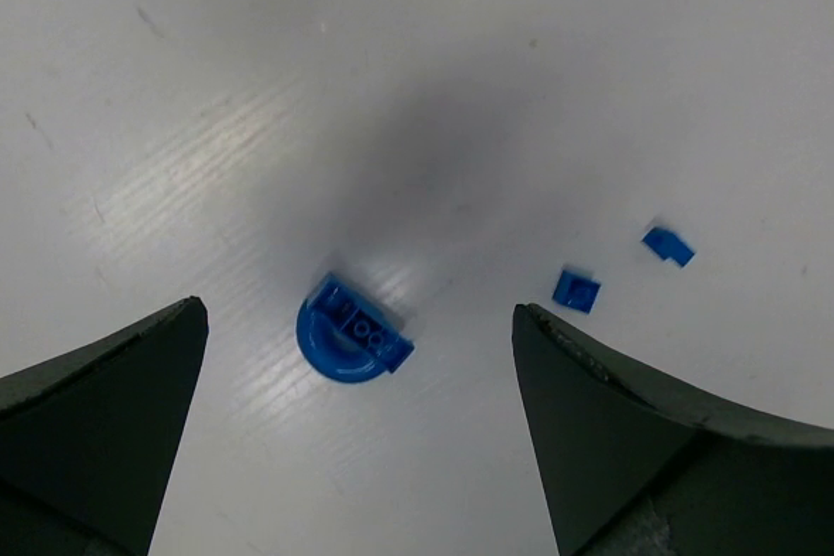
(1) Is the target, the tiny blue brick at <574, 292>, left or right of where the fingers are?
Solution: right
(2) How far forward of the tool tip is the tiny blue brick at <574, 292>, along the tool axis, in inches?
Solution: ~2.6 in
